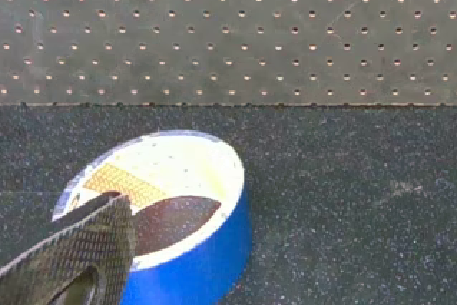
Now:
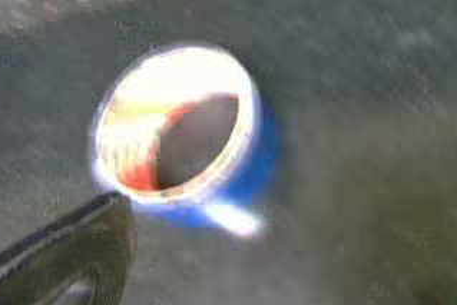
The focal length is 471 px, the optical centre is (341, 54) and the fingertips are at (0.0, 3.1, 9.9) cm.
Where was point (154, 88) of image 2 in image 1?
[144, 166]
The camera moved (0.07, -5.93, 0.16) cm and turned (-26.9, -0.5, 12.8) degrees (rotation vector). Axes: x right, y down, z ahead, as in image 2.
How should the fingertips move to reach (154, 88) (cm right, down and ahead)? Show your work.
In image 1: (144, 166)
Lens distortion: small
Corrected for the turn = (144, 166) rotated by (26.9, 0.5, -12.8) degrees = (157, -17)
Disparity in y = -17 - 88 = -105 px
Pixels from centre = -17 - 54 = -71 px
Depth = (focal length · move down - pixels from centre · move ahead) / disparity = (471 · (-5.93) - (-71) · 0.16) / (-105) = (-2793.03 - (-11.36)) / (-105) = -2781.67 / (-105) = 26.5 cm
Right of the camera = (x - centre x) · depth / focal length = (154 - 341) · 26.5 / 471 = -10.5 cm
Down from the camera = (y - centre y) · depth / focal length = (88 - 54) · 26.5 / 471 = 1.9 cm
From the fingertips = (right, down, depth) - fingertips = (-10.5, 1.9, 26.5) - (0.0, 3.1, 9.9) = (-10.5, -1.2, 16.6) cm
Would the fingertips close on that exact spot? no
